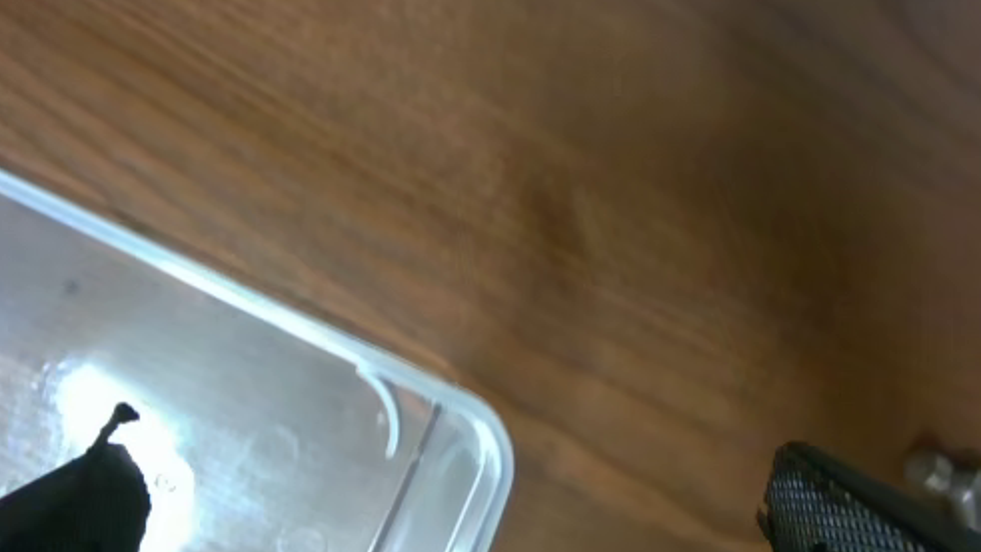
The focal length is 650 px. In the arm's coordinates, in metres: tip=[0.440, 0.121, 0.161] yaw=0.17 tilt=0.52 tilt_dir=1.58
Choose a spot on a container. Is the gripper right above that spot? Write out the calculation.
Container: pixel (8, 315)
Spot straight below the gripper: (413, 379)
Gap right in the picture ≈ -0.158 m
Gap up in the picture ≈ 0.025 m
Picture right, in the arm's axes = (cos(yaw), sin(yaw)) = (cos(0.17), sin(0.17)) = (0.986, 0.169)
Picture up, in the arm's axes = (-sin(yaw), cos(yaw)) = (-0.169, 0.986)
Move = gap right · picture right + gap up · picture up = -0.158 · (0.986, 0.169) + 0.025 · (-0.169, 0.986) = (-0.160, -0.002) m
New position = tip + move = (0.440, 0.121) + (-0.160, -0.002) = (0.280, 0.119) m
Distance to move = √((-0.160)² + (-0.002)²) = 0.160 m
Lined up (within 0.02 m)? 0.160 ≥ 0.02, so no
